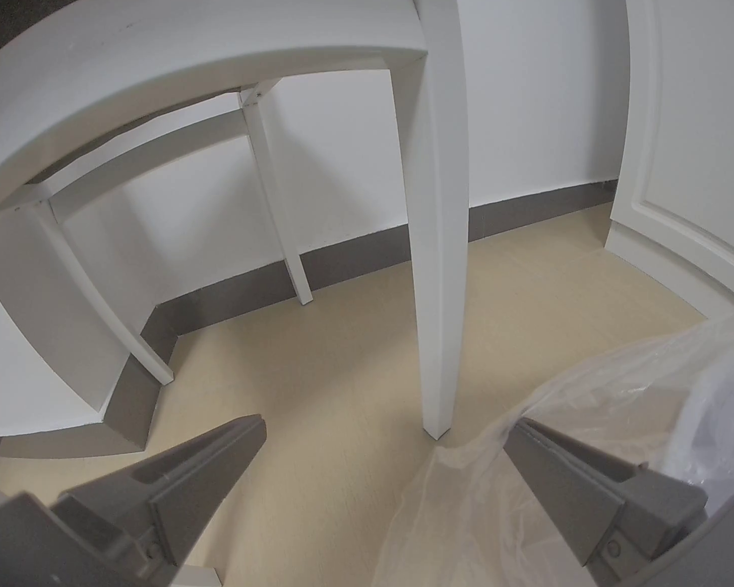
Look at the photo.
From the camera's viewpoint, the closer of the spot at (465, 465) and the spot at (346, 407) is the spot at (465, 465).
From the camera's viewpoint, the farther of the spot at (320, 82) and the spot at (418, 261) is the spot at (320, 82).
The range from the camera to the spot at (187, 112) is 12.1 in.
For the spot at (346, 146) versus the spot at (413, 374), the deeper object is the spot at (346, 146).
